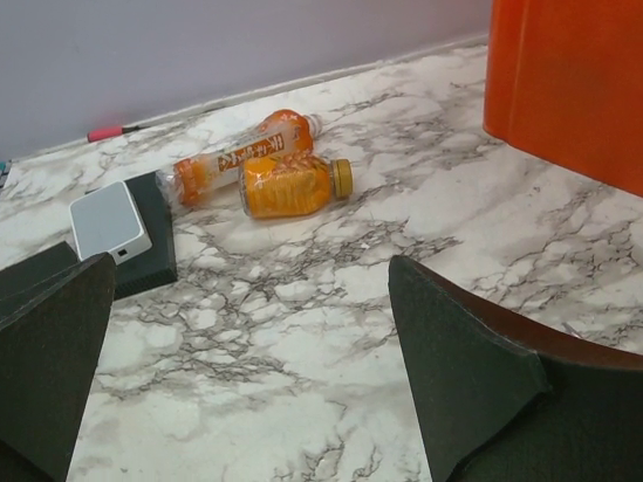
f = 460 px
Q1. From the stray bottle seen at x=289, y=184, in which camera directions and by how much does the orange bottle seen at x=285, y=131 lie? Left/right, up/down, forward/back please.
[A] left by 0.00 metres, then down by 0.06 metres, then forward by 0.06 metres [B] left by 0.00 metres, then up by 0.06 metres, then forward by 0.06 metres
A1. B

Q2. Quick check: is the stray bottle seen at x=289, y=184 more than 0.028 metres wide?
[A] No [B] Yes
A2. B

